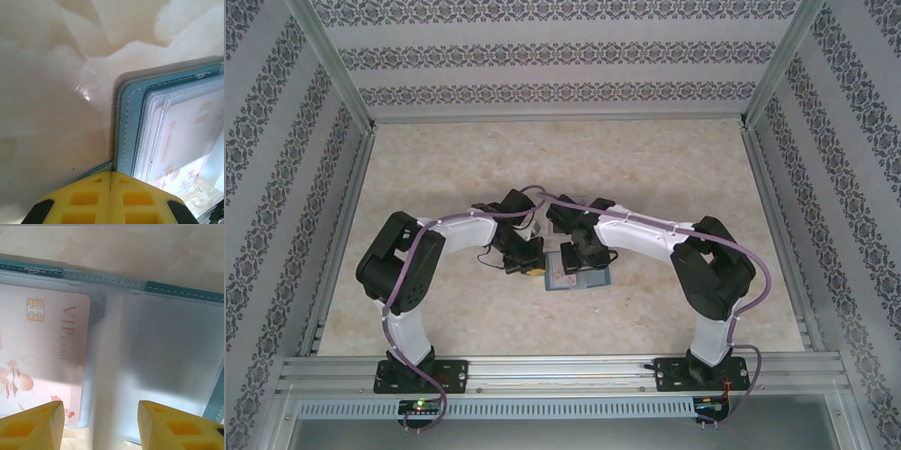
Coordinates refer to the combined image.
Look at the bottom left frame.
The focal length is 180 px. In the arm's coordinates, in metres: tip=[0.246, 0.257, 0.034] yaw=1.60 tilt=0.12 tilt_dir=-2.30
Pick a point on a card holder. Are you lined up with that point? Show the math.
Card holder: pixel (170, 352)
Going straight down, the gripper lands at: (104, 384)
Error right in the picture ~ 0.038 m
Error up in the picture ~ 0.021 m
Picture right, in the arm's axes = (cos(yaw), sin(yaw)) = (cos(1.60), sin(1.60)) = (-0.029, 1.000)
Picture up, in the arm's axes = (-sin(yaw), cos(yaw)) = (-1.000, -0.029)
Move = error right * picture right + error up * picture up = 0.038 * (-0.029, 1.000) + 0.021 * (-1.000, -0.029) = (-0.022, 0.037) m
New position = tip + move = (0.246, 0.257) + (-0.022, 0.037) = (0.224, 0.294) m
Length of the move = sqrt((-0.022)**2 + 0.037**2) = 0.043 m
Lined up (within 0.02 m)? 0.043 >= 0.02, so no
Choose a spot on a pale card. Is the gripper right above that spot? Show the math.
Pale card: pixel (34, 356)
Going straight down, the gripper lands at: (104, 384)
Error right in the picture ~ -0.039 m
Error up in the picture ~ 0.019 m
Picture right, in the arm's axes = (cos(yaw), sin(yaw)) = (cos(1.60), sin(1.60)) = (-0.029, 1.000)
Picture up, in the arm's axes = (-sin(yaw), cos(yaw)) = (-1.000, -0.029)
Move = error right * picture right + error up * picture up = -0.039 * (-0.029, 1.000) + 0.019 * (-1.000, -0.029) = (-0.018, -0.040) m
New position = tip + move = (0.246, 0.257) + (-0.018, -0.040) = (0.228, 0.217) m
Length of the move = sqrt((-0.018)**2 + (-0.040)**2) = 0.044 m
Lined up (within 0.02 m)? 0.044 >= 0.02, so no
